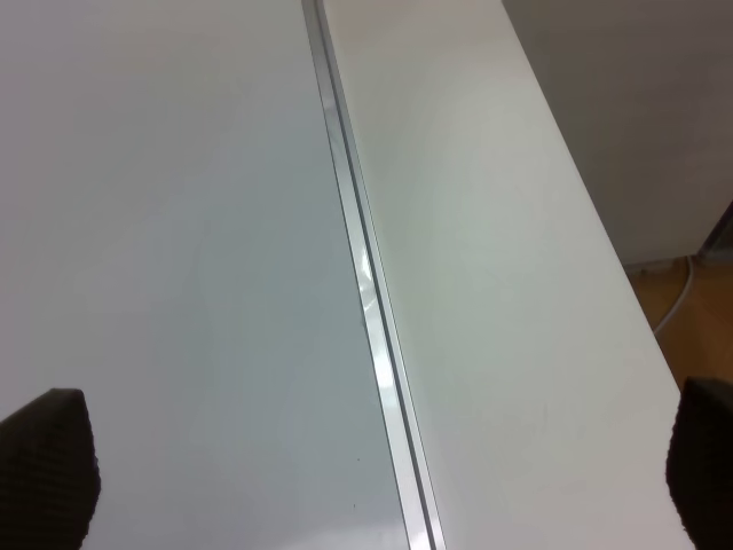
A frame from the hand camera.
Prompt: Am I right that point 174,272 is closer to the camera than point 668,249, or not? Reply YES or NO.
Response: YES

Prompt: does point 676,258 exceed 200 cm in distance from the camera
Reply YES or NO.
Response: NO

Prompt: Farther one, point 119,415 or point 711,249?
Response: The farther one is point 711,249.

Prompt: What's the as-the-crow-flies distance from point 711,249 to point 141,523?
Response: Estimated: 120.6 cm.

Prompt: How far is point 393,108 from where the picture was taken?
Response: Approximately 52.4 cm.

